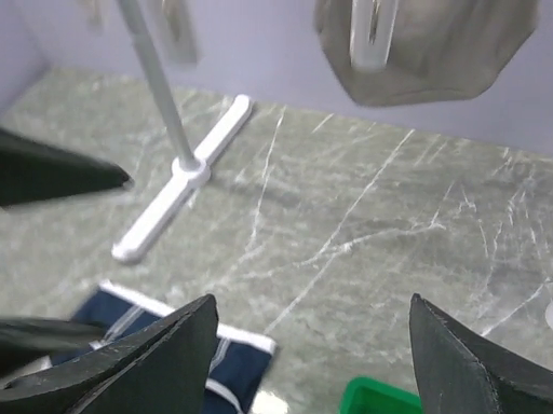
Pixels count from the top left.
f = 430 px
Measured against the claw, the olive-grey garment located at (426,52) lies right.
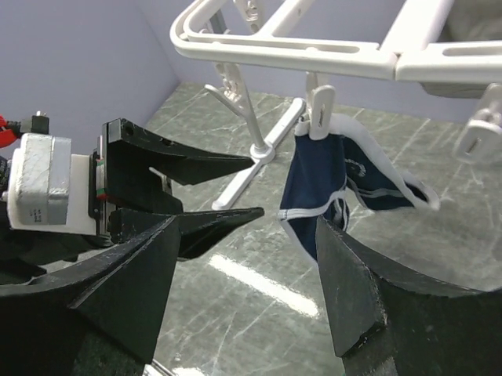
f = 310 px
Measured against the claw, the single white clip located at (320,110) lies right.
